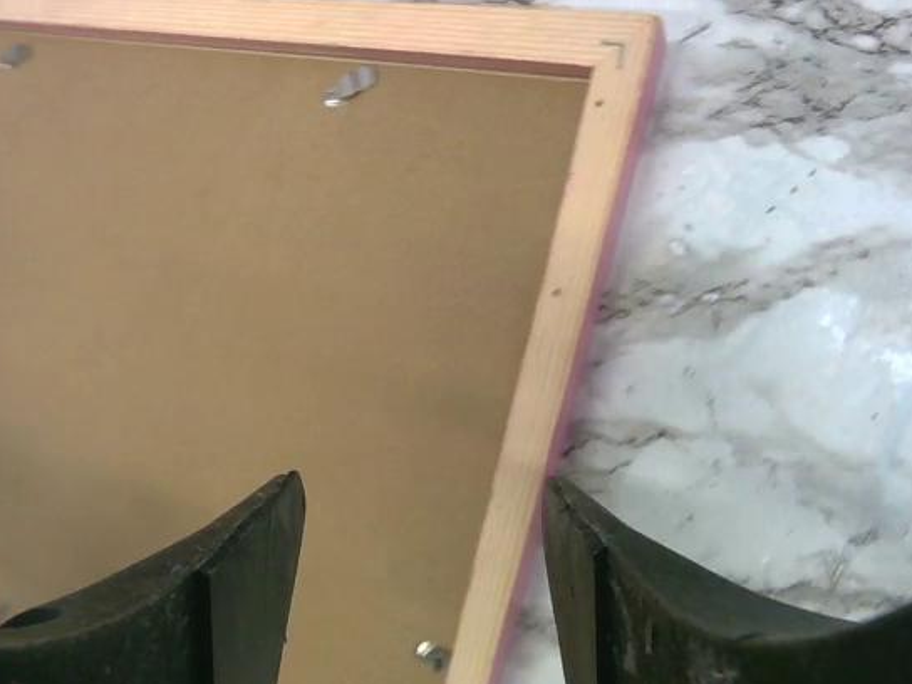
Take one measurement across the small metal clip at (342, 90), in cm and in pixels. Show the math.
Actual span ≈ 2.3 cm
Edges: (323, 103), (374, 70)
Apparent span = √((374 - 323)² + (103 - 70)²) = 61 px
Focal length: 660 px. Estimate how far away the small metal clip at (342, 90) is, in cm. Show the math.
Depth = focal length × actual span / apparent span = 660 × 2.3 / 61 = 24.9 cm
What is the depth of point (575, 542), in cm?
10.5
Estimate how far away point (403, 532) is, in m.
0.246
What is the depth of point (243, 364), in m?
0.272
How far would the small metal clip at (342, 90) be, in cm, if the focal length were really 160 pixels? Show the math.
Depth = focal length × actual span / apparent span = 160 × 2.3 / 61 = 6.0 cm
